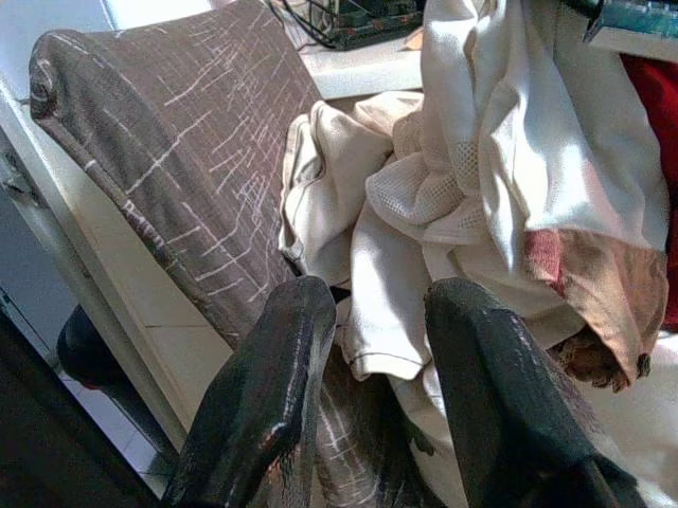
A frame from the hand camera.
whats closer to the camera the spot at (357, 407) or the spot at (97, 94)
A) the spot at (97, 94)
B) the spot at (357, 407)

A

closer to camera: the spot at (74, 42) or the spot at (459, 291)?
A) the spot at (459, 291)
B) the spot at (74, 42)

A

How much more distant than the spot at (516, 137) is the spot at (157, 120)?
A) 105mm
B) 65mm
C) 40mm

C

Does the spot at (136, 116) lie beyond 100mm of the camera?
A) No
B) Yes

B

